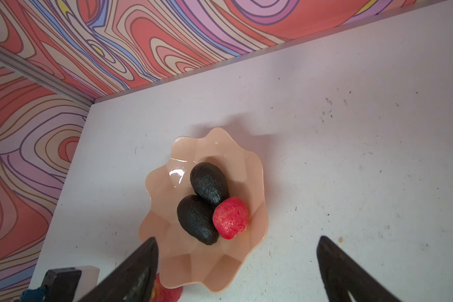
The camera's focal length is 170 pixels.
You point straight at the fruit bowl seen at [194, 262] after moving 0.07 meters left and 0.21 meters down.
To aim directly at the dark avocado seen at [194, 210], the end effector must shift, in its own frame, down.
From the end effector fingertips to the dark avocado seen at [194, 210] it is 0.23 meters.
